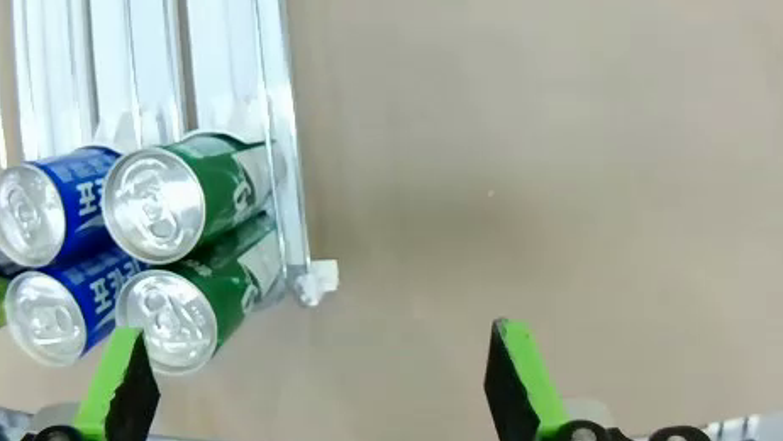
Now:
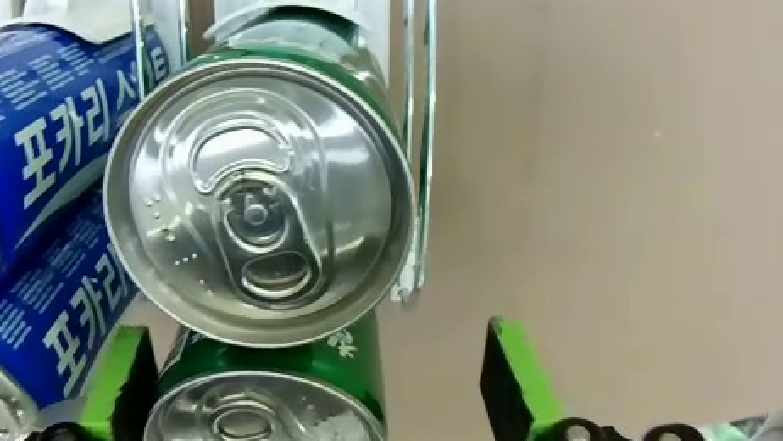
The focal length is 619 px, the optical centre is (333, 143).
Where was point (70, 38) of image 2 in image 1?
[112, 152]
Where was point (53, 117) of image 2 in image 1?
[97, 183]
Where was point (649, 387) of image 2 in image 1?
hidden
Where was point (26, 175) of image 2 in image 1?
[81, 202]
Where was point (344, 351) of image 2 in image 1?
[202, 272]
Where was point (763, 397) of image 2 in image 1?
[670, 409]
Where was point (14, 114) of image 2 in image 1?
[78, 178]
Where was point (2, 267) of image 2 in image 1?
[68, 240]
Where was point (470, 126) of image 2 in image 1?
[357, 197]
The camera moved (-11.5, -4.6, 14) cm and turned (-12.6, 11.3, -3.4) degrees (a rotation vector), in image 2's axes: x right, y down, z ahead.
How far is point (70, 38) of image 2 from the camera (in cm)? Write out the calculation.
In image 1: (112, 152)
Lens distortion: too large to triangulate
Estimated depth ≈ 16.1 cm
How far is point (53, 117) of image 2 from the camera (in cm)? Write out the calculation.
In image 1: (97, 183)
Lens distortion: too large to triangulate
Estimated depth ≈ 13.0 cm
